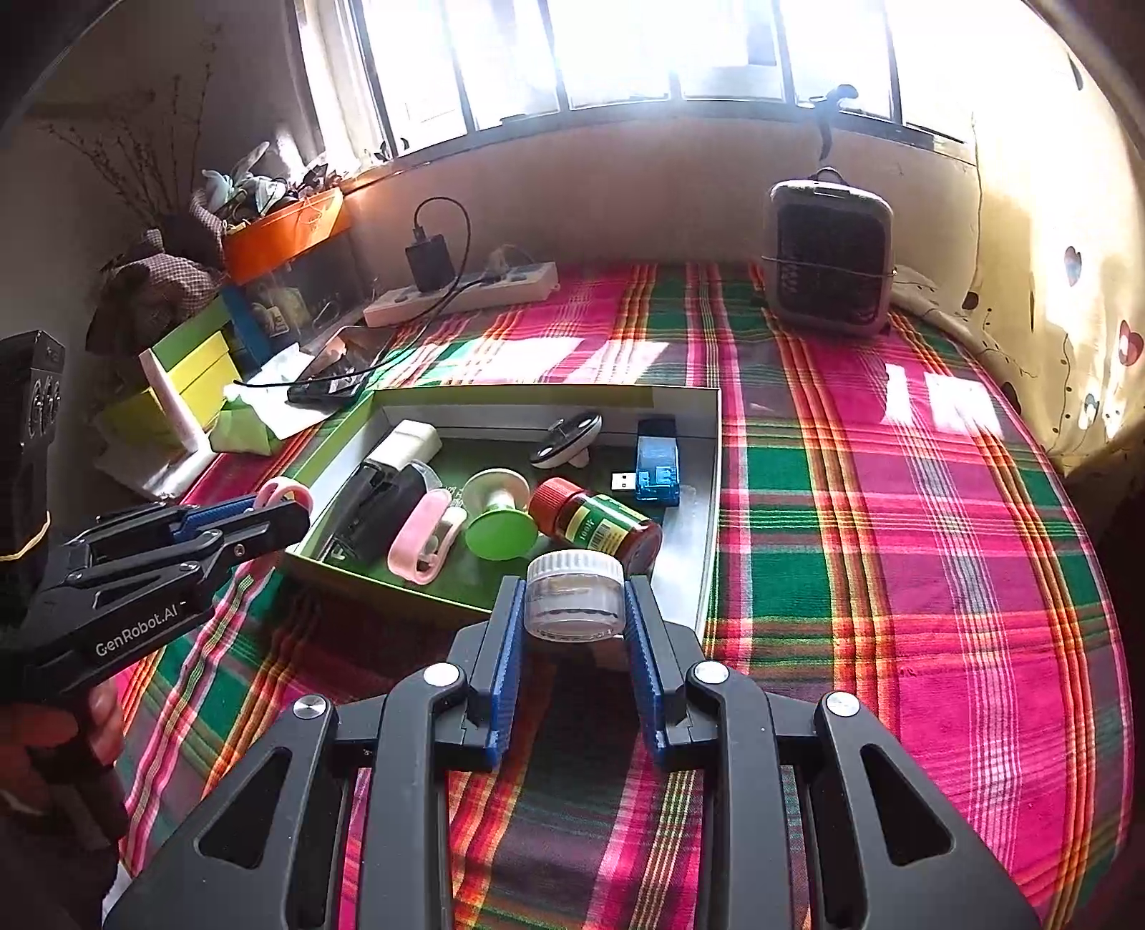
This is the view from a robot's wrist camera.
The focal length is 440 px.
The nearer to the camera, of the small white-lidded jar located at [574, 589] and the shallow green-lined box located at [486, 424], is the small white-lidded jar.
